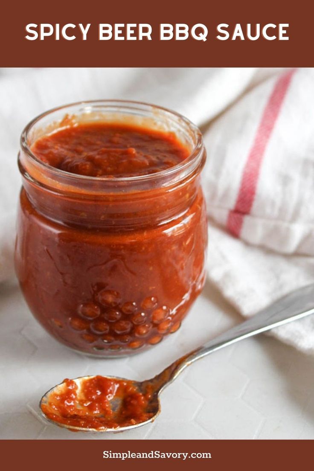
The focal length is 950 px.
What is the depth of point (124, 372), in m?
0.392
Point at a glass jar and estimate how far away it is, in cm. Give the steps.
Pixel: (111, 238)
Edge pixels: (107, 354), (117, 102)
Span in pixels = √((117 − 107)² + (354 − 102)²) = 252 px
Real span ≈ 9.7 cm
Distance from the camera = focal length × real span / span in pixels = 950 × 9.7 / 252 = 36.6 cm
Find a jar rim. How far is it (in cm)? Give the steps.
Pixel: (117, 179)
Edge pixels: (19, 143), (202, 148)
Span in pixels = √((202 − 19)² + (148 − 143)²) = 183 px
Real span ≈ 6.9 cm
Distance from the camera = focal length × real span / span in pixels = 950 × 6.9 / 183 = 35.8 cm
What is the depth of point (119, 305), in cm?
36.3
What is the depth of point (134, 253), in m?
0.354
